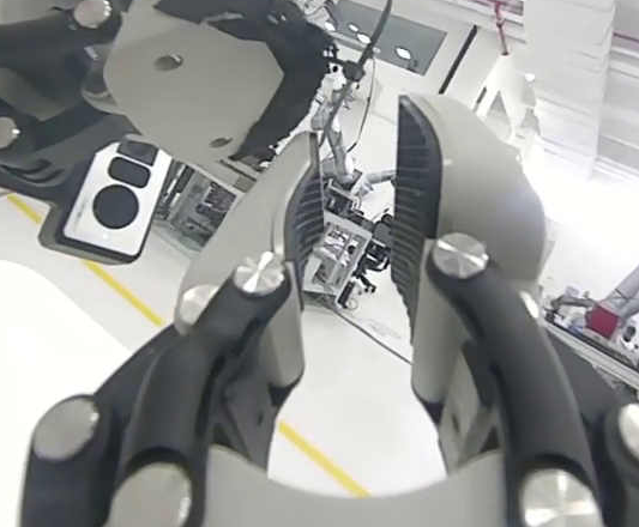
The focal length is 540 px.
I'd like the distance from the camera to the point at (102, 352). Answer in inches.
29.5
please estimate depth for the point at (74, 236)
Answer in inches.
8.9
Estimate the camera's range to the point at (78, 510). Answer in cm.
7.4
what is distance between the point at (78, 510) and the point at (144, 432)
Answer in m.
0.010
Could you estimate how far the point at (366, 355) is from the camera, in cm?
421.3
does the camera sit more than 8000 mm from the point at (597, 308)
nope
